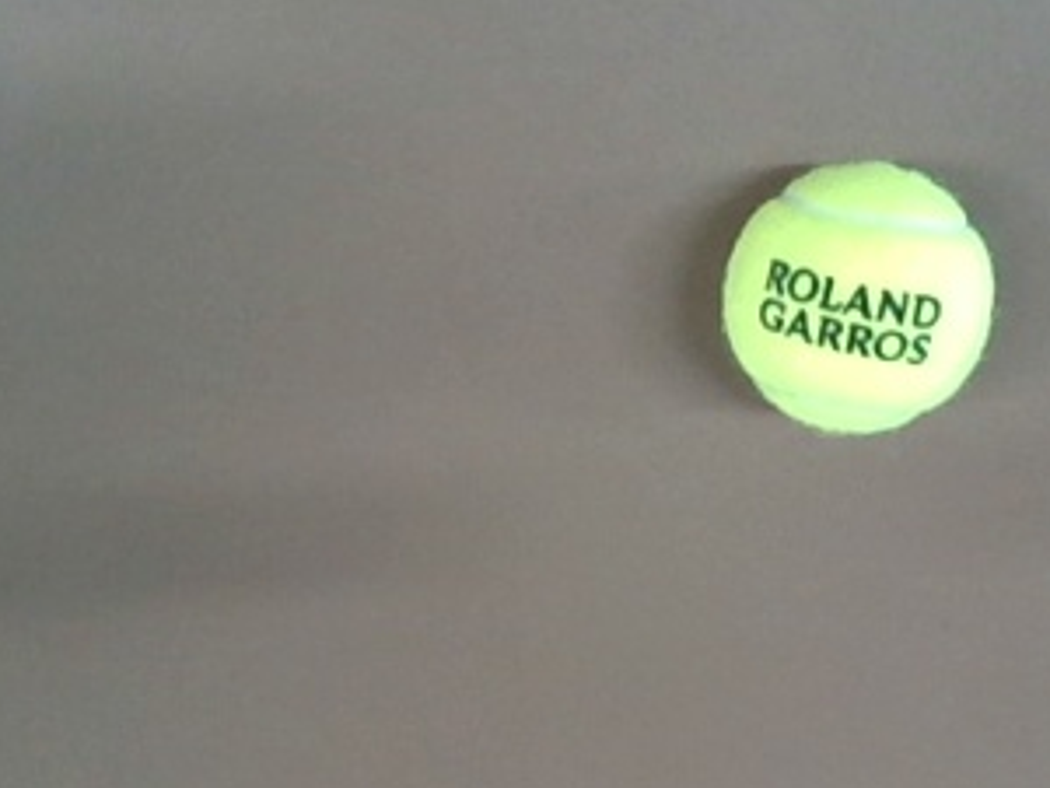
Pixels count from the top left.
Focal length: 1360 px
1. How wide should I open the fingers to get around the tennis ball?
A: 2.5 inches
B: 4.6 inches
A
